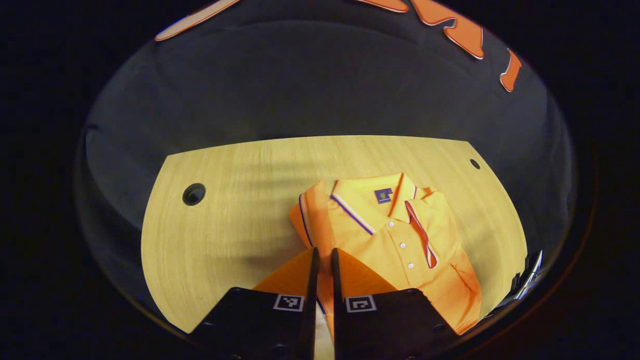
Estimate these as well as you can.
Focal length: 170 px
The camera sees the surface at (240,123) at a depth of 296 millimetres.
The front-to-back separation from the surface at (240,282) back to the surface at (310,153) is 176 millimetres.
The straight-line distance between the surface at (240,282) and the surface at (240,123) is 326 millimetres.
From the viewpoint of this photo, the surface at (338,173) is 331 millimetres away.
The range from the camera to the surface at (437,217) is 261 millimetres.
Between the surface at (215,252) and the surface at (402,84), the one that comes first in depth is the surface at (215,252).
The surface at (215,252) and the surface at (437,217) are 407 millimetres apart.
